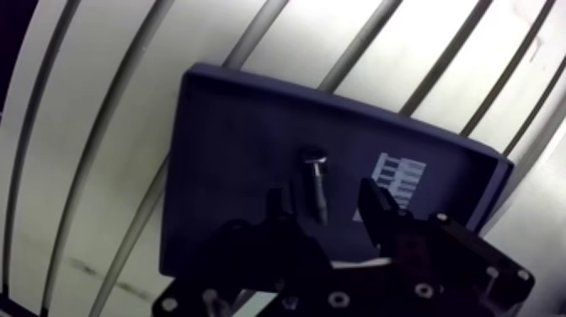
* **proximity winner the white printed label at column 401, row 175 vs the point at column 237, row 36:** The point at column 237, row 36
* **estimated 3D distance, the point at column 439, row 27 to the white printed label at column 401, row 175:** 0.096m
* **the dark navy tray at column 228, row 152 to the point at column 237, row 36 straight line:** 0.064m
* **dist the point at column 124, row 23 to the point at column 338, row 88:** 0.124m
